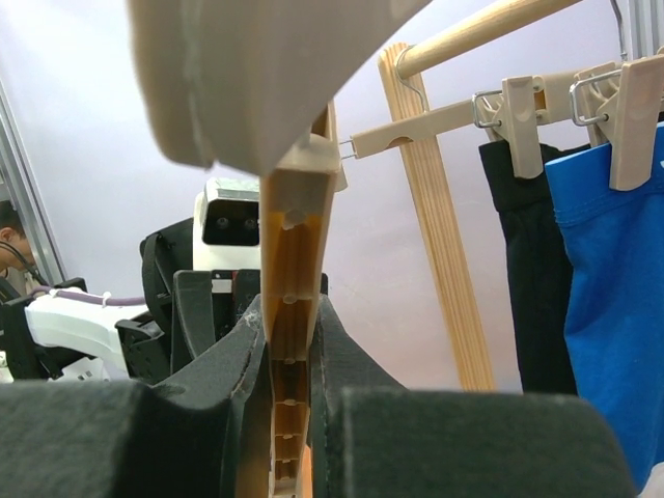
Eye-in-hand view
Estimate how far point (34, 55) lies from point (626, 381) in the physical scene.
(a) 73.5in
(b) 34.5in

(b) 34.5in

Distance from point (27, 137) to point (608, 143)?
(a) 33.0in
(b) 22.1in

(a) 33.0in

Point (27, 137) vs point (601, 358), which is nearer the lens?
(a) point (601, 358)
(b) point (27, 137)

(a) point (601, 358)

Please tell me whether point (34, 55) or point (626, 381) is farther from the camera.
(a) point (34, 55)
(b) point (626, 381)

(a) point (34, 55)

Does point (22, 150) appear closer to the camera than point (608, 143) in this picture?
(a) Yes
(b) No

(b) No

